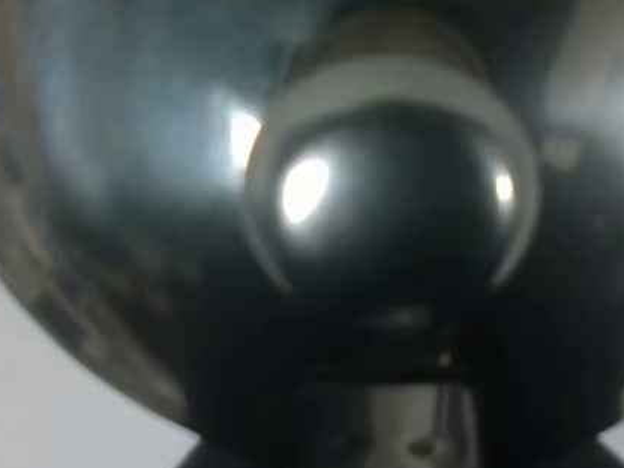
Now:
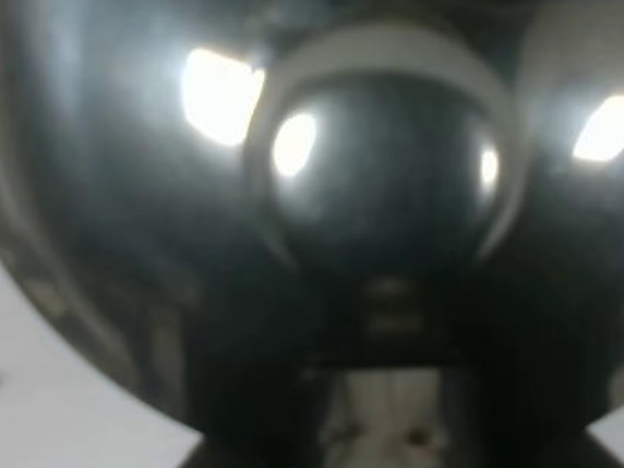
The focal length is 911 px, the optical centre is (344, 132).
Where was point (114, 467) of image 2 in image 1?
out of view
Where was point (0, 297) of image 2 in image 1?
out of view
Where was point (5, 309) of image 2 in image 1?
out of view
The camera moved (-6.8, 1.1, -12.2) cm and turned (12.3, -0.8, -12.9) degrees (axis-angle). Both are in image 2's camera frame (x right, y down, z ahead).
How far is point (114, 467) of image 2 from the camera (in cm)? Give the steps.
Match in image 1: out of view, so can't triangulate
Depth by eye ≈ 31.5 cm
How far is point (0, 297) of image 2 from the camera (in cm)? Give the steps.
Match in image 1: out of view, so can't triangulate
Depth by eye ≈ 31.8 cm
